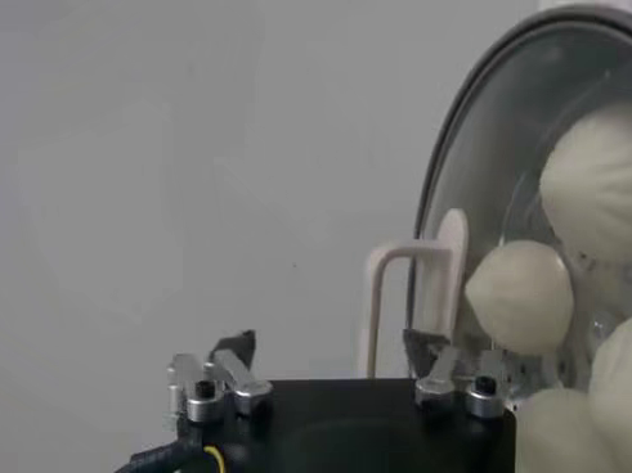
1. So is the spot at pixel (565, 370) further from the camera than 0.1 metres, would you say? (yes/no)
Yes.
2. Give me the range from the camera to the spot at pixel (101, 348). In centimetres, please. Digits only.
53.7
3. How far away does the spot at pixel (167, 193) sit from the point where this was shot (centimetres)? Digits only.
51.1
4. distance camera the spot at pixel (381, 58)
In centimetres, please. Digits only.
49.8
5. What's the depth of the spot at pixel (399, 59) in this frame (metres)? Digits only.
0.499
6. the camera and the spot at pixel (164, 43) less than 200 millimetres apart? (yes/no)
No.
